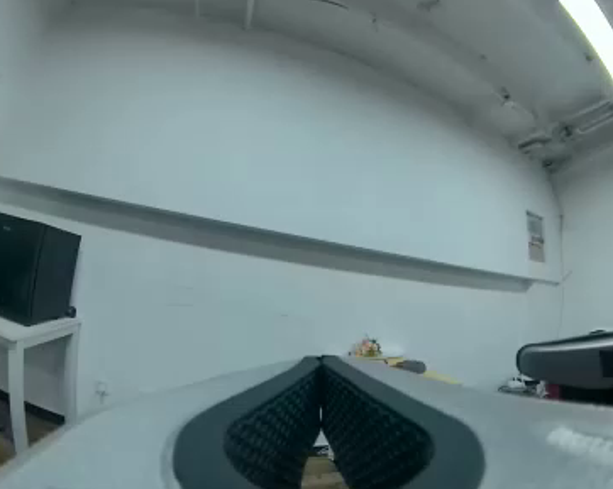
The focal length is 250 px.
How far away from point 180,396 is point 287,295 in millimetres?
1613

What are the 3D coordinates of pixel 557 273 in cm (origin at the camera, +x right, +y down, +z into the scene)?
(317.9, 41.3, 239.9)

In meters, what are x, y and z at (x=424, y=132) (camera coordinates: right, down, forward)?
(1.043, -0.997, 2.012)

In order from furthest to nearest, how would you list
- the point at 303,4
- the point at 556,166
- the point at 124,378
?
the point at 556,166
the point at 303,4
the point at 124,378

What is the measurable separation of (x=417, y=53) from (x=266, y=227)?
1.989 meters

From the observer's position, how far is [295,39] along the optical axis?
179.9cm

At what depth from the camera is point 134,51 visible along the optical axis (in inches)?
55.59

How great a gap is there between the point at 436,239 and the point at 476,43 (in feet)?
6.113

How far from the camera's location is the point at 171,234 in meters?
1.518

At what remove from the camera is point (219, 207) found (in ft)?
4.788

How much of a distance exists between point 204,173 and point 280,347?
1189mm

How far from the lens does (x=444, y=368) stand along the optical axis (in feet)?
6.230

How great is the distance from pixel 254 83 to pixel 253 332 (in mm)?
1713

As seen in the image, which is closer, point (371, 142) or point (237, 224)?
point (237, 224)

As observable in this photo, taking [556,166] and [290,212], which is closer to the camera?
[290,212]

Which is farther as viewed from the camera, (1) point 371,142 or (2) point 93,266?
(1) point 371,142

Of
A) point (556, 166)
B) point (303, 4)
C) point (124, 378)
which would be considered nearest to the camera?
point (124, 378)

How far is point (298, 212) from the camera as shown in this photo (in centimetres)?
158.5

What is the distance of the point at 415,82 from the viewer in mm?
2079

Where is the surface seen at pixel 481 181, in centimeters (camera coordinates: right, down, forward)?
(172.3, -60.9, 214.4)

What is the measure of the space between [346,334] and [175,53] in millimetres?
2397

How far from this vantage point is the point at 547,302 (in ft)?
8.078

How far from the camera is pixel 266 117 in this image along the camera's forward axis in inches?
63.65
